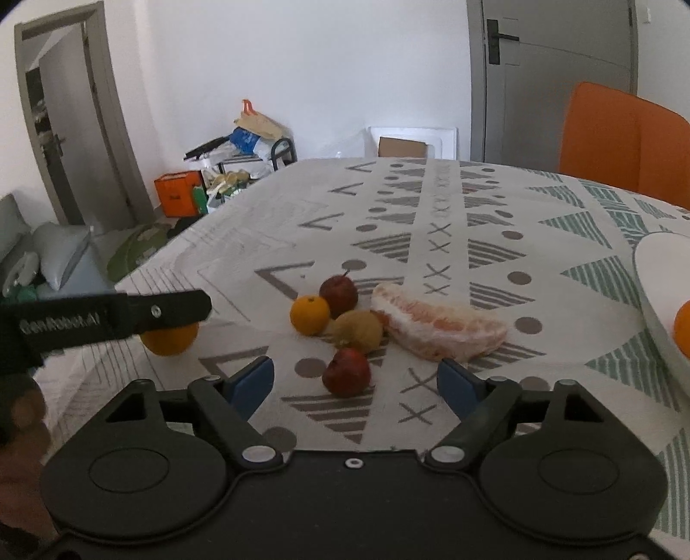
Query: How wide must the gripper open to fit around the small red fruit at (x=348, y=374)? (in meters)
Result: 0.023 m
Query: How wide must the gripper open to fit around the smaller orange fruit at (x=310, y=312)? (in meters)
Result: 0.025 m
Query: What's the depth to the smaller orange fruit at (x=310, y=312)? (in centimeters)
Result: 19.3 cm
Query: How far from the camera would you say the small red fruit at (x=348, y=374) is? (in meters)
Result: 0.155 m
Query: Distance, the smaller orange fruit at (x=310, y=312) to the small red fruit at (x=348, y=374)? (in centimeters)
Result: 5.3 cm
